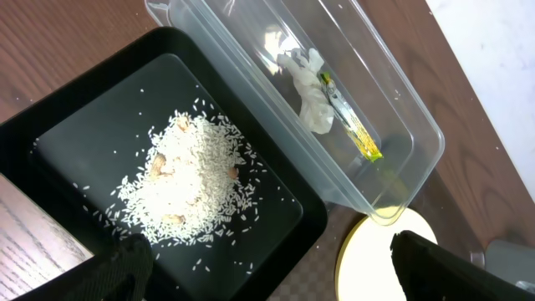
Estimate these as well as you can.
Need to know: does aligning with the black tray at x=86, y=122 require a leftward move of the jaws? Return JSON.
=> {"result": true}
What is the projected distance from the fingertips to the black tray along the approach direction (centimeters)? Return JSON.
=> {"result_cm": 17.1}
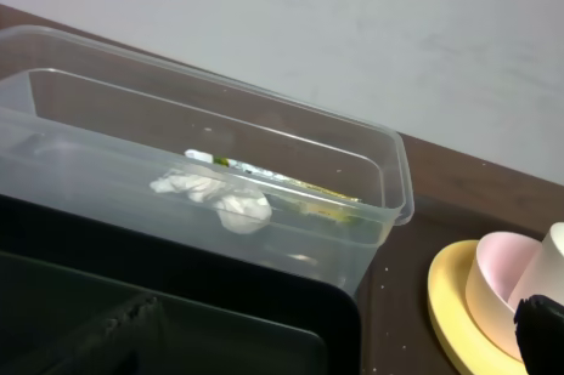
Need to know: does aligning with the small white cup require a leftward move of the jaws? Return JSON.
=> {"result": false}
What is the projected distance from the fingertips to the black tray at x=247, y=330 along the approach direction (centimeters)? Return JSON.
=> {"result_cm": 12.1}
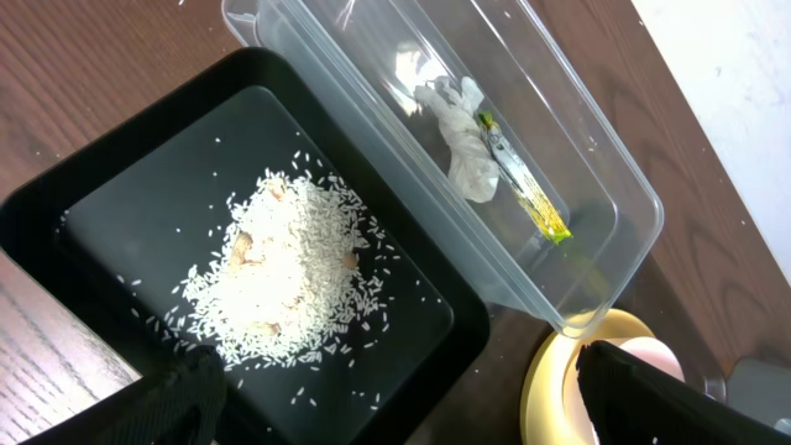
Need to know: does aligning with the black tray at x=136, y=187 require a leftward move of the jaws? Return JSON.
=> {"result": true}
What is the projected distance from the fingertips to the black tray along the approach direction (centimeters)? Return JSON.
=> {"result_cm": 17.2}
